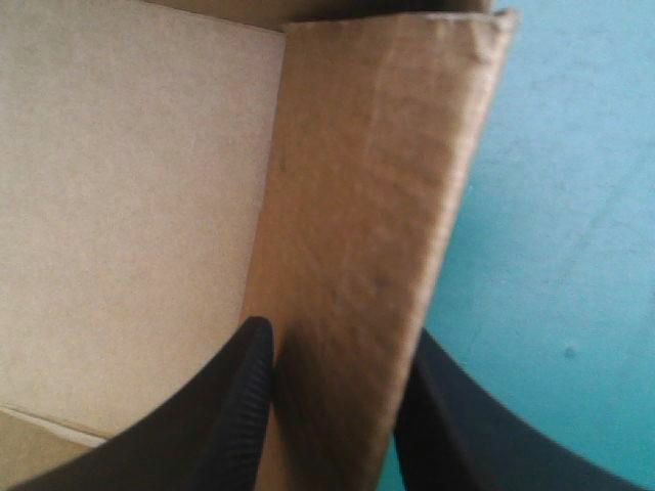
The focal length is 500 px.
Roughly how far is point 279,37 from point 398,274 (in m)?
0.114

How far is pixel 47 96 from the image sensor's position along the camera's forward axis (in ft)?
0.604

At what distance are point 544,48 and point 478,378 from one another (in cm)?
11.7

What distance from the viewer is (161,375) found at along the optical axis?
0.662ft

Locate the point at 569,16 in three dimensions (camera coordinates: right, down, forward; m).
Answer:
(0.076, -0.064, 0.159)

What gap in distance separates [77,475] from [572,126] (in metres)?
0.164

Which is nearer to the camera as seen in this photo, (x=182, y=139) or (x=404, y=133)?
(x=404, y=133)

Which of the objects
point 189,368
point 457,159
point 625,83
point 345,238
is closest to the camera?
point 457,159

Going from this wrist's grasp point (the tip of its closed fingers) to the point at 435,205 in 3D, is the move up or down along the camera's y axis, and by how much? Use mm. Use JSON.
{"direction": "up", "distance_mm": 35}

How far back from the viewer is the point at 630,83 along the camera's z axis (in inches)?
6.32

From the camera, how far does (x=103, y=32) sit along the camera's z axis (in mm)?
176

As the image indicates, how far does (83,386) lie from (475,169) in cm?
17.6

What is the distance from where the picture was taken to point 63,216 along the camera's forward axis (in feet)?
0.634

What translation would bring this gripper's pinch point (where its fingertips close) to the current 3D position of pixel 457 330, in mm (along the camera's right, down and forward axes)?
(47, 8, 63)

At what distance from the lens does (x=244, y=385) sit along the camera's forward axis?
8.8cm

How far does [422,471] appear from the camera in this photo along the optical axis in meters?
0.090

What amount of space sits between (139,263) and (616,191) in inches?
6.69

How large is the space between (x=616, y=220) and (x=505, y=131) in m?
0.047

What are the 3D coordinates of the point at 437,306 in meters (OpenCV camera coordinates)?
(0.041, 0.031, 0.185)

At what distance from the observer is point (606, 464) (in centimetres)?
18.7

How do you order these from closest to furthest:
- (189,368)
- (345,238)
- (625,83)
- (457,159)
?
1. (457,159)
2. (345,238)
3. (625,83)
4. (189,368)

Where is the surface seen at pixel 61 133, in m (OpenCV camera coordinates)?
(-0.096, -0.032, 0.186)

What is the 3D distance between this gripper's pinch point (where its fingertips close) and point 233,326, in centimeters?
8.0

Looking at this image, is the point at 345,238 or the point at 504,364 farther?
the point at 504,364

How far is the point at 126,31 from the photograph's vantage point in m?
0.174

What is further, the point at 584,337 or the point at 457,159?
the point at 584,337

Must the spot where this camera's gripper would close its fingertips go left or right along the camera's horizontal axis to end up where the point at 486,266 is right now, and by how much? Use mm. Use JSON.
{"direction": "right", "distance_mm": 55}
